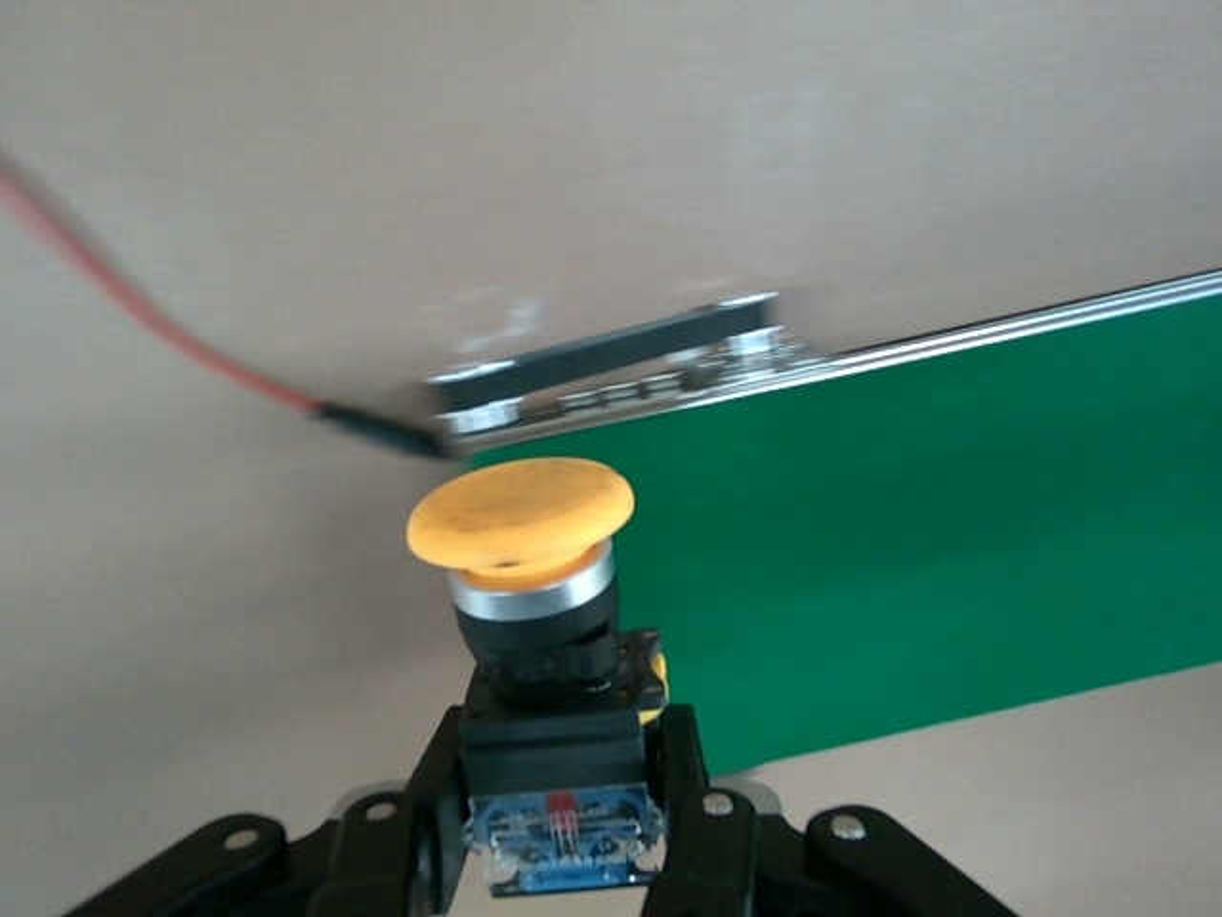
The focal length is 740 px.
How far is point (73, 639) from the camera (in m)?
0.33
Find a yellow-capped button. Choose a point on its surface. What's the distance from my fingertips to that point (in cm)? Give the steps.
Where the fingertips would meet: pixel (570, 746), depth ≈ 16.4 cm
Yellow-capped button: pixel (516, 524), depth ≈ 11.4 cm
Forward = object depth - fingertip depth = 11.4 - 16.4 = -5.0 cm
Right of the fingertips ≈ -0.5 cm
Down from the fingertips ≈ -5.3 cm
Distance = sqrt(forward^2 + right^2 + down^2) = sqrt((-5.0)^2 + (-0.5)^2 + (-5.3)^2) = 7.3 cm
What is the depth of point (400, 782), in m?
0.37
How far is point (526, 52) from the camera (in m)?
0.28
